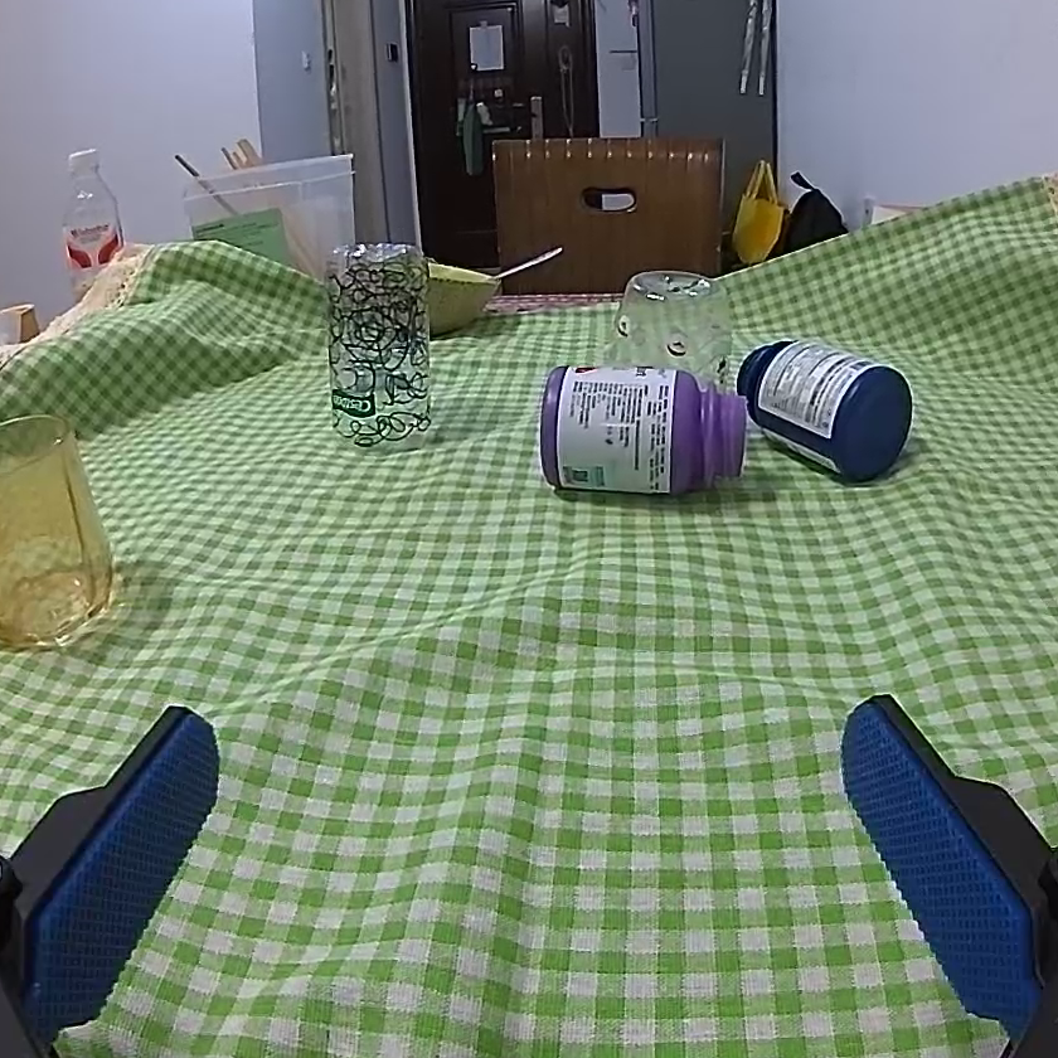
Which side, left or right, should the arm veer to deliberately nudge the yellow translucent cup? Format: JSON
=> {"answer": "left"}
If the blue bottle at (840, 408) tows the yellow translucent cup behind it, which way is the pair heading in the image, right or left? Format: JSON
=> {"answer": "right"}
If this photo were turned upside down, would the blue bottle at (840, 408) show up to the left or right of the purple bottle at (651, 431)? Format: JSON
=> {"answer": "left"}
